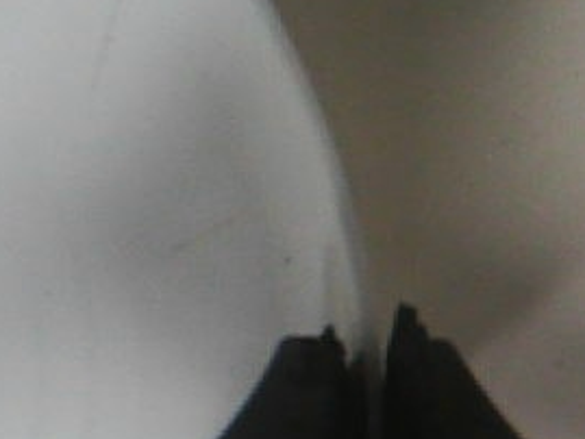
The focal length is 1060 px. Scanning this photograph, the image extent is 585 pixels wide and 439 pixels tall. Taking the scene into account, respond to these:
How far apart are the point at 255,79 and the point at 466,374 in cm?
5.0

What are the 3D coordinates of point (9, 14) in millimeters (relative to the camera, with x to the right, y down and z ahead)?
(-37, -27, 142)

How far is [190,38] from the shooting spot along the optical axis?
0.449ft

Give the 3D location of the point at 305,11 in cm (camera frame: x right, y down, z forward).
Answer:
(0.2, -2.7, 13.7)

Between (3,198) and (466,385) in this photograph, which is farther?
(3,198)

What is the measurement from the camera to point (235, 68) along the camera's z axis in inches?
5.38

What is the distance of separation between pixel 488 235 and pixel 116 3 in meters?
0.057

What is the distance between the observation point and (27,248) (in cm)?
14.7

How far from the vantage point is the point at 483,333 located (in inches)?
5.50

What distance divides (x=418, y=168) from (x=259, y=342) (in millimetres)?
31

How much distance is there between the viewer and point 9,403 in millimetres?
152

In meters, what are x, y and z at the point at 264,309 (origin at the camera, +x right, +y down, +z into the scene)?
(-0.004, 0.012, 0.140)

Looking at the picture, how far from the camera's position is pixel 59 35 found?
0.462 ft

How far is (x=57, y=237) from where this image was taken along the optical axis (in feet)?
0.478

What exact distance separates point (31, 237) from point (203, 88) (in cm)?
3.2

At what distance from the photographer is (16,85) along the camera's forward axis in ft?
0.471

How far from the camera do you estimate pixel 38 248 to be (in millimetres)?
147

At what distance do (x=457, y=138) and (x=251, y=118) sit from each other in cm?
2.7

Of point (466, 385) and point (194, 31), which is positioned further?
point (194, 31)

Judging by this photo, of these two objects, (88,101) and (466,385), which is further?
(88,101)
